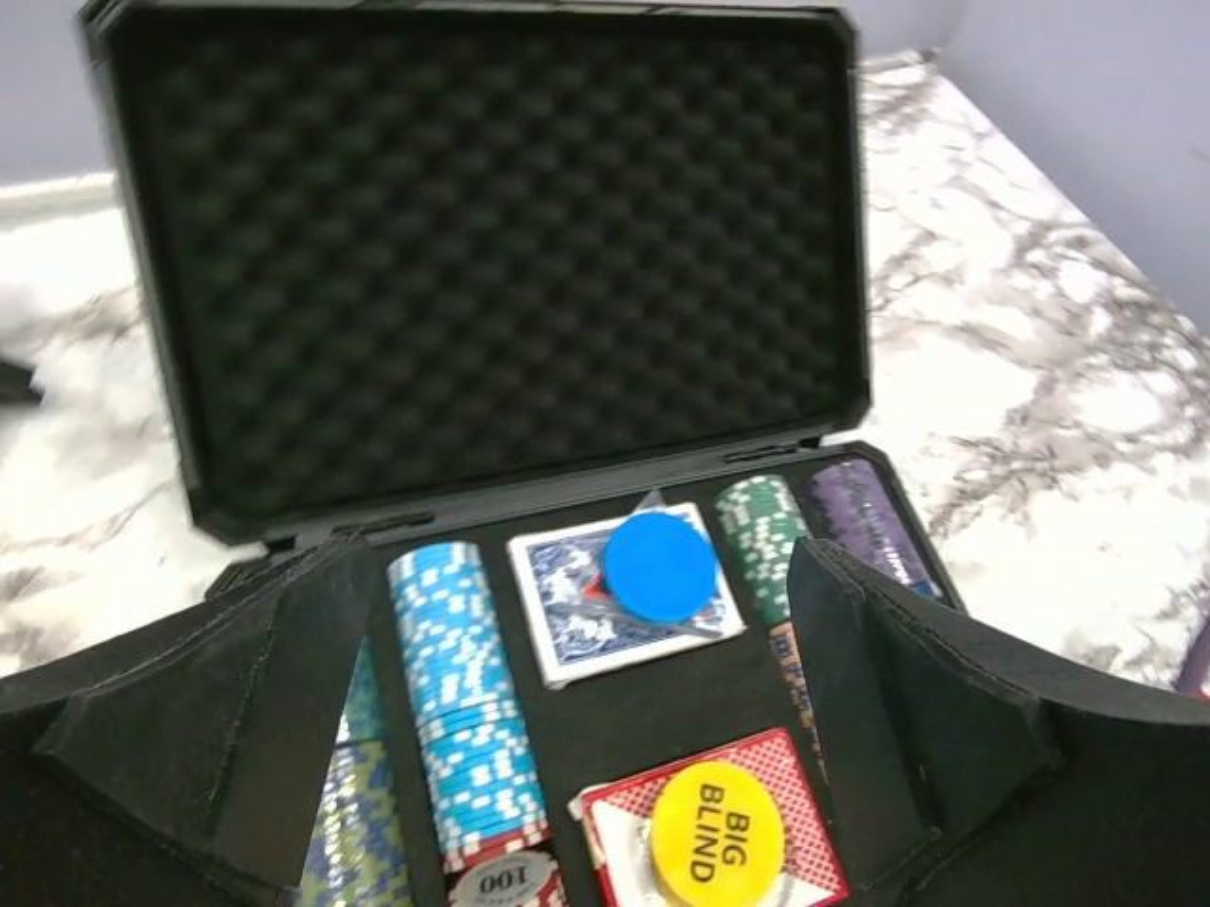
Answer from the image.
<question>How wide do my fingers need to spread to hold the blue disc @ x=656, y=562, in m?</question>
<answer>about 0.048 m</answer>
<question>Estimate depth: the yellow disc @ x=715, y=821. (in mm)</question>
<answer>about 268 mm</answer>
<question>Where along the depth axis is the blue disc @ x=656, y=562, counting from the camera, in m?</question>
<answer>about 0.315 m</answer>
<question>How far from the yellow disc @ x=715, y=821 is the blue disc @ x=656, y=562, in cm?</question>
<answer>about 10.2 cm</answer>
